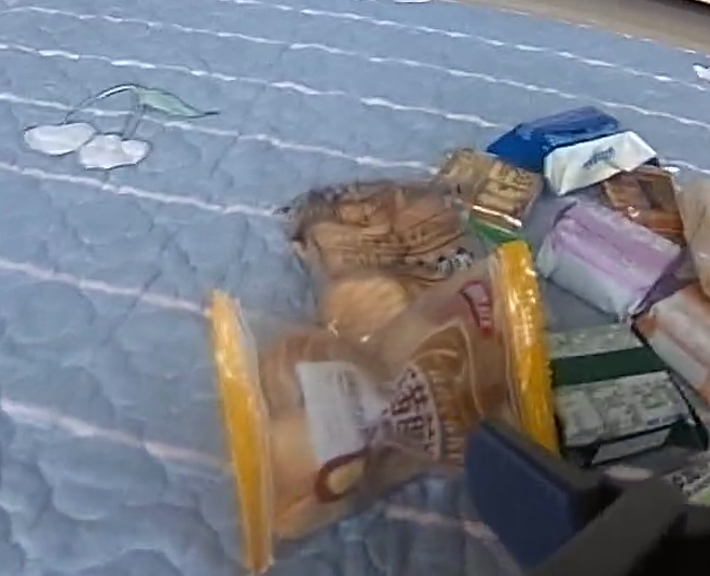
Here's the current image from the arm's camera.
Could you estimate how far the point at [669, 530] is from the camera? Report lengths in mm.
It's 87 millimeters away.
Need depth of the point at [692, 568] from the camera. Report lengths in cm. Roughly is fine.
Depth: 9 centimeters.
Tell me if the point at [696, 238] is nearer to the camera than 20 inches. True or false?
True
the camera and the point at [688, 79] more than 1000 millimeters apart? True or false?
False
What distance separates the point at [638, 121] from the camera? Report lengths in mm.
The point at [638, 121] sits about 452 millimeters away.
